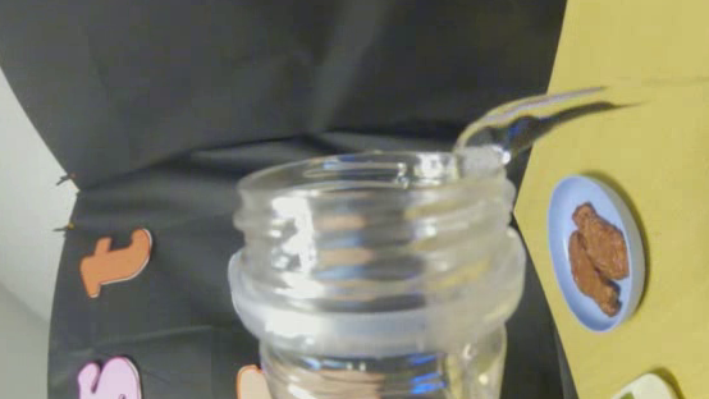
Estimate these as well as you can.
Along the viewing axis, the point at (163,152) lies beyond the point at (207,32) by 12.8 inches.
